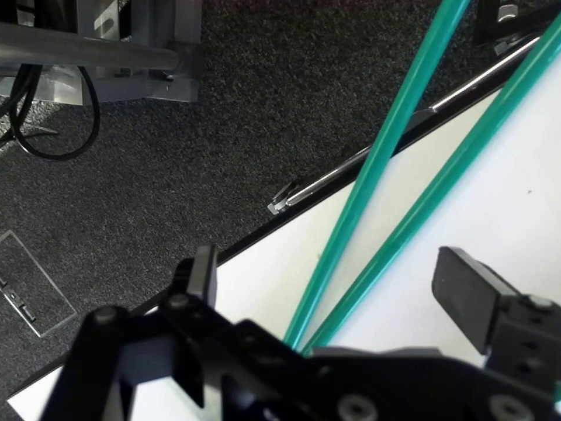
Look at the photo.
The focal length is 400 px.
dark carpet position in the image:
(x=138, y=192)
